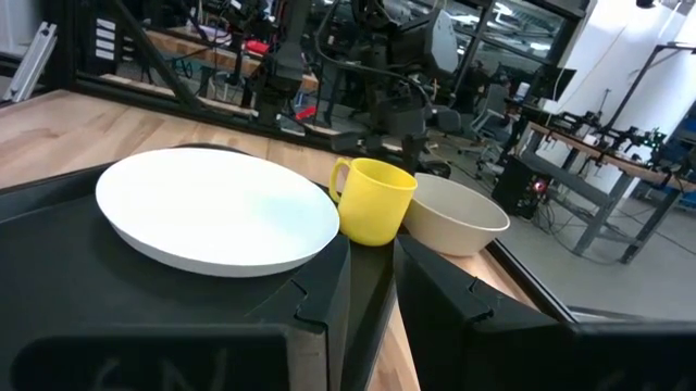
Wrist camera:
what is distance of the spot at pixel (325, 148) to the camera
30.1 inches

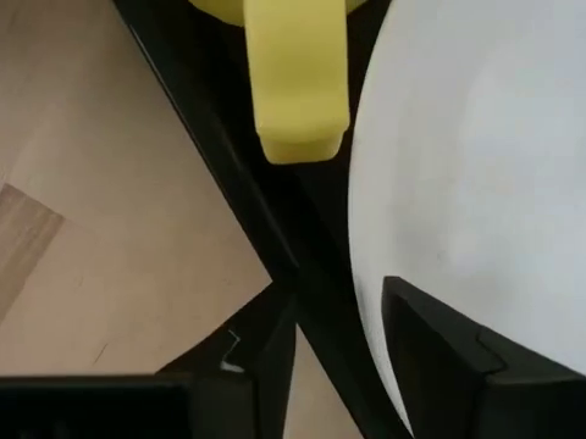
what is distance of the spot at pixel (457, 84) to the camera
4.8 inches

